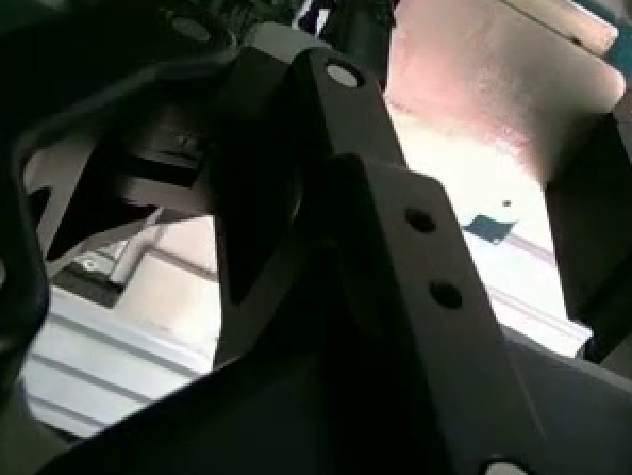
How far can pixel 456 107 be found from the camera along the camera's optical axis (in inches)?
5.74

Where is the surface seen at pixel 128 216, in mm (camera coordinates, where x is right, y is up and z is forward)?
(-23, 3, 108)

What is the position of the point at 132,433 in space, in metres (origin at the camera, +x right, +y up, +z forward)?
(-0.013, -0.014, 0.068)

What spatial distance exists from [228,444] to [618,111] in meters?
0.104

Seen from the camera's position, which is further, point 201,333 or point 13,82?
point 201,333

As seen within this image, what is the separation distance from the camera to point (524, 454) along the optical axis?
6.8 cm

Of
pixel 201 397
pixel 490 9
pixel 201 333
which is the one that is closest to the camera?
pixel 201 397

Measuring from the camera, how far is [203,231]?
0.273m

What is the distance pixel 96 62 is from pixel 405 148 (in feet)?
0.228

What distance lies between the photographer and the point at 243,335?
4.04 inches

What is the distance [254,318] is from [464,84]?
64 millimetres

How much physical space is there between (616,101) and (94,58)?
9.0cm

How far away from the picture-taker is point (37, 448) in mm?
71

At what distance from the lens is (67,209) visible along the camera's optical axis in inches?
4.14

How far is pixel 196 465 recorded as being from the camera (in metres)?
0.066

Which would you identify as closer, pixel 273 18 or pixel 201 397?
pixel 201 397

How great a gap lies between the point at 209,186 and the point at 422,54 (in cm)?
5.0

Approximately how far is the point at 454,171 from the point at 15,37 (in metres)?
0.084

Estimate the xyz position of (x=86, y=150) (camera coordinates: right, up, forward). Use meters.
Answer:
(-0.025, 0.010, 0.095)

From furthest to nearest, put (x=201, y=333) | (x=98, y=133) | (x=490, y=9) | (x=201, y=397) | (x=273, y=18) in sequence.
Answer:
(x=273, y=18), (x=201, y=333), (x=490, y=9), (x=98, y=133), (x=201, y=397)

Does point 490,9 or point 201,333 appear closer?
point 490,9

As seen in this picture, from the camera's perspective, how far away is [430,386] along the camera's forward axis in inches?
2.74

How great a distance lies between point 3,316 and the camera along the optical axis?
68mm
